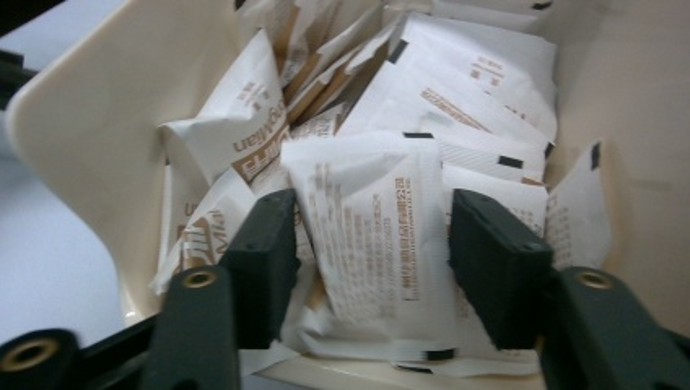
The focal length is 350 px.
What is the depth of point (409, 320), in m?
0.092
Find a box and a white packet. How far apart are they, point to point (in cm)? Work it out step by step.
Box: at (132, 82), depth ≈ 9.1 cm
White packet: at (578, 228), depth ≈ 9.9 cm
Offset across the image ≈ 12.7 cm
Depth offset = 9.9 - 9.1 = 0.8 cm
Straight-line distance = √(offset across the image² + depth offset²) = √(12.7² + 0.8²) = 12.7 cm
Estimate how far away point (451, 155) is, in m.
0.117
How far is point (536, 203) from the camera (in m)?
0.108
